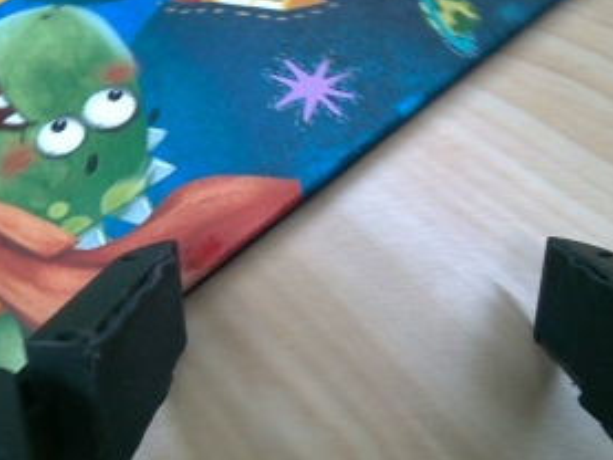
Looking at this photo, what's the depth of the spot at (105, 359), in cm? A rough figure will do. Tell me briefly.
6 cm, roughly.

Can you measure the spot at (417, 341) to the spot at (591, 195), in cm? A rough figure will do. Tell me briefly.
6 cm or so.

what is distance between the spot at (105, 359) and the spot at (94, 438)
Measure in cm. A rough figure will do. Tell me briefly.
Straight line: 1 cm.

